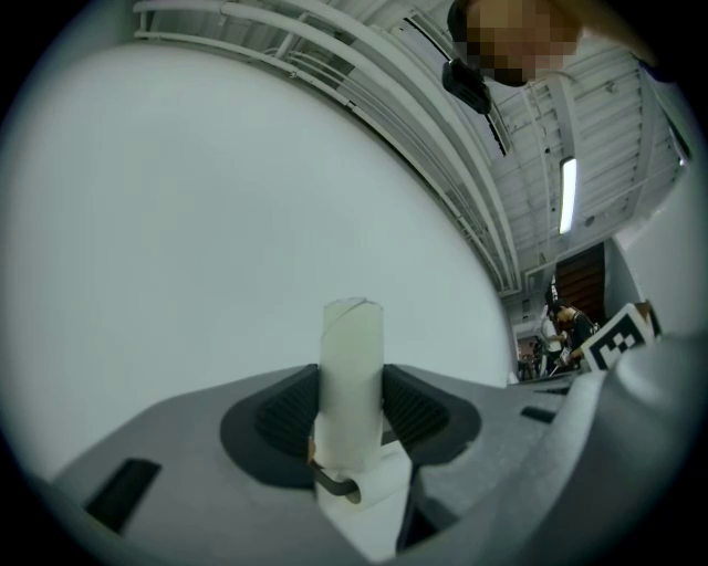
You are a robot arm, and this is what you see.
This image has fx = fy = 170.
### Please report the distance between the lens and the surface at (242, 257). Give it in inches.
9 in.

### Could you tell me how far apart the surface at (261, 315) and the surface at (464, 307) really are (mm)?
968 mm.

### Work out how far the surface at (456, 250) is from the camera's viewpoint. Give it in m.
1.14 m.

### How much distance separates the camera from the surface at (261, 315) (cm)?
22 cm.

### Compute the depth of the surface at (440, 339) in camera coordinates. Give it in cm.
54 cm.

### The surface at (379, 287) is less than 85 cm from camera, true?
Yes.

